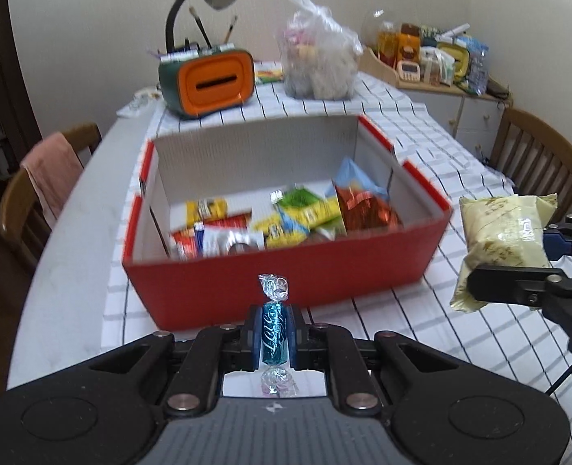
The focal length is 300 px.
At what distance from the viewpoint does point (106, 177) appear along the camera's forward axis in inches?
18.83

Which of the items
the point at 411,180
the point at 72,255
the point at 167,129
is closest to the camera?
the point at 411,180

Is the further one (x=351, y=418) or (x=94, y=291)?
(x=94, y=291)

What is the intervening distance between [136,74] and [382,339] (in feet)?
3.718

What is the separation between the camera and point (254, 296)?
0.253m

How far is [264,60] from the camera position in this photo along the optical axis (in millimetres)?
978

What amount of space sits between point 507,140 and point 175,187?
48.59 inches

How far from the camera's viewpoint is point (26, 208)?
1.550ft

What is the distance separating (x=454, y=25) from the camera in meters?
0.946

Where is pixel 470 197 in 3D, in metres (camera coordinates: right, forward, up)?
(0.307, 0.437, 0.060)

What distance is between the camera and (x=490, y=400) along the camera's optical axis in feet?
0.166

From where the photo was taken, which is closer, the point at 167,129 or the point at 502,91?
the point at 167,129

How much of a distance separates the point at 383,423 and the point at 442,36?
1.344 metres

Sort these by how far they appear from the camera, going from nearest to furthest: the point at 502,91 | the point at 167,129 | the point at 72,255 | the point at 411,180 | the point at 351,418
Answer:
the point at 351,418, the point at 411,180, the point at 72,255, the point at 167,129, the point at 502,91

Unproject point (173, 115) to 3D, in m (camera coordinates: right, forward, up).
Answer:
(-0.261, 0.646, 0.276)

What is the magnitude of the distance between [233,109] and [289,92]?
0.168 m

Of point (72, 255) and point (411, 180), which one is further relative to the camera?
point (72, 255)

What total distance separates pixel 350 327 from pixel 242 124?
27.0 centimetres

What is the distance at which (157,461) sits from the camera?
0.039 meters

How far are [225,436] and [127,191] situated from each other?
0.479 m

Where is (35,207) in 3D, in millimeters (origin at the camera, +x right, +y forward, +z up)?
(-568, 519, 62)

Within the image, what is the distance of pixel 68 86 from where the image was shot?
81.8 cm

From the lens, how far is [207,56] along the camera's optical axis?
554 mm
